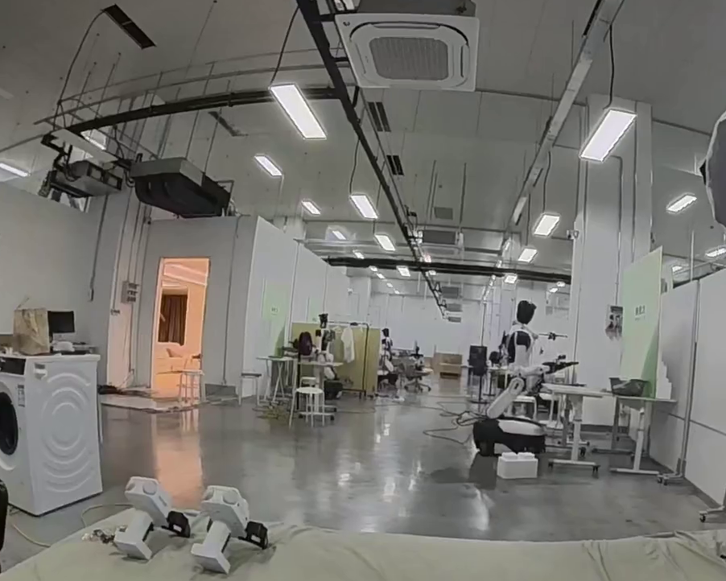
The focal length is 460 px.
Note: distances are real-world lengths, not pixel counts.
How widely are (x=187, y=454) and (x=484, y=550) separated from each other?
3.599m

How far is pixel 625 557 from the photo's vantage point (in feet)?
2.858

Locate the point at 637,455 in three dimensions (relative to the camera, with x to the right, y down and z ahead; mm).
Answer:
(2405, 1439, 3343)

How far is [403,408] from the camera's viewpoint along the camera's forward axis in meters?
6.994

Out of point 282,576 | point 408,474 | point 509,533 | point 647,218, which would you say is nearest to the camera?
point 282,576

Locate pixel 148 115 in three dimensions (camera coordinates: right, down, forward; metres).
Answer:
(-2.835, -2.284, 5.406)

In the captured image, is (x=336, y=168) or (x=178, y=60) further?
(x=336, y=168)

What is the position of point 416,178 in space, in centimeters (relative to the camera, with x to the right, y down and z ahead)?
(96.1, -221.6, 890.9)

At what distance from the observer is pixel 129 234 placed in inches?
298.26

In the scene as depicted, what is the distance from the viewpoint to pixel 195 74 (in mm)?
6721

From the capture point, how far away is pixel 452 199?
873.0cm

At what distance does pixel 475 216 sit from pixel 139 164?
19.634ft

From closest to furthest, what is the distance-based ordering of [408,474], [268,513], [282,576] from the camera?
1. [282,576]
2. [268,513]
3. [408,474]

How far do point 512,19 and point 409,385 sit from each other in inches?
229.92

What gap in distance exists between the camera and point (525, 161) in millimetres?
7747

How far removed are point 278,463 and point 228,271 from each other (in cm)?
444.6

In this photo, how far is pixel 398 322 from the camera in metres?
8.012

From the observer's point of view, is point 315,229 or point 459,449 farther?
point 315,229

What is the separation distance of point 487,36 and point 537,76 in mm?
1067

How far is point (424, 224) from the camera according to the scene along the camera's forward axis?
8841 mm

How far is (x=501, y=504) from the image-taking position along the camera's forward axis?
8.956ft

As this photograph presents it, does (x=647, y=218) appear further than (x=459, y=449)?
Yes

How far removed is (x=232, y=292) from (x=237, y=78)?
3.352 metres
